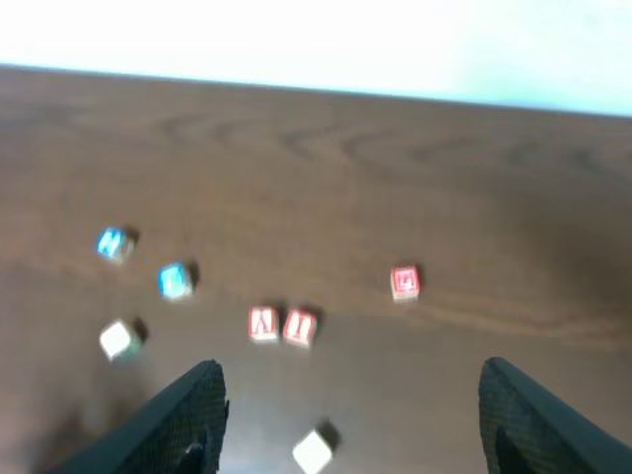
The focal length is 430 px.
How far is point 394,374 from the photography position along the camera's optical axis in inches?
19.60

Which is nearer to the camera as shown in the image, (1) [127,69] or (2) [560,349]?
(2) [560,349]

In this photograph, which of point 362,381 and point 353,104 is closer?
point 362,381

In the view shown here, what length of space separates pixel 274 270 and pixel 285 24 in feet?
1.148

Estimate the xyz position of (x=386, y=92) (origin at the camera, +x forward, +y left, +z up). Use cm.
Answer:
(68.1, -11.5, 23.3)

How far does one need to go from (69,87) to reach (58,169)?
0.563 feet

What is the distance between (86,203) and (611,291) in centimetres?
73.0

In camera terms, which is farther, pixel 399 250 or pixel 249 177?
pixel 249 177

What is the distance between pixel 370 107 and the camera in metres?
0.662

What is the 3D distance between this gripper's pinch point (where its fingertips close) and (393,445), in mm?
429

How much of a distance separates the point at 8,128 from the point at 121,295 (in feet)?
1.284

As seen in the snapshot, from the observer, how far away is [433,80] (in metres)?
0.639

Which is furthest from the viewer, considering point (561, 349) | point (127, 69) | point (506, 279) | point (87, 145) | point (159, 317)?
point (127, 69)

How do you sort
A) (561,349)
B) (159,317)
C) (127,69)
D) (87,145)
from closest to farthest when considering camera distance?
(561,349) < (159,317) < (87,145) < (127,69)

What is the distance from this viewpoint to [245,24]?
0.625 metres

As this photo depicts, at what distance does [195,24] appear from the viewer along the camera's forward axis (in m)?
0.645

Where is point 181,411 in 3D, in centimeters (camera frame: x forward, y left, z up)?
(7.7, 2.4, -3.1)

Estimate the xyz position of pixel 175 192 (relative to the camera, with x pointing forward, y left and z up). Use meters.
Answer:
(0.642, 0.204, 0.065)

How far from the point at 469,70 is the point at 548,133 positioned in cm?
14.9

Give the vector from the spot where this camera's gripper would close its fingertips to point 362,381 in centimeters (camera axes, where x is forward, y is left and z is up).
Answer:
(40.5, -4.9, -13.5)

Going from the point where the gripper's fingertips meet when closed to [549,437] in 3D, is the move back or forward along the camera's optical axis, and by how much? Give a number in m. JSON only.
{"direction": "back", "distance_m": 0.033}

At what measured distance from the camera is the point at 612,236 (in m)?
0.526

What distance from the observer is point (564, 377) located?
1.540 ft

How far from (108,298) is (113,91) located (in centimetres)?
37.0

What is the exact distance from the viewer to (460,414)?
1.544 ft

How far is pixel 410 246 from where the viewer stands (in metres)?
0.559

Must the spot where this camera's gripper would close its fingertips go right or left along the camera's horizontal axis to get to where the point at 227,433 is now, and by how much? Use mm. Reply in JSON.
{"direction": "left", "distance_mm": 108}
